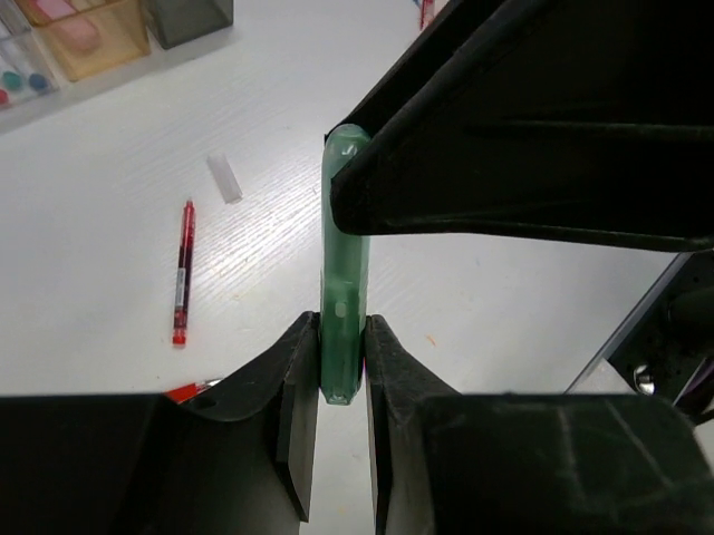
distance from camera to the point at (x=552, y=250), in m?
0.434m.
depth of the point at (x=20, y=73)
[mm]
331mm.
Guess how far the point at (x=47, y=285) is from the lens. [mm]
316mm.
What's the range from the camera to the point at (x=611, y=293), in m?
0.439m.
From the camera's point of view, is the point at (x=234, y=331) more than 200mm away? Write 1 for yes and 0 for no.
1
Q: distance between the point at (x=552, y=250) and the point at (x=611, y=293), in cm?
7.6cm.
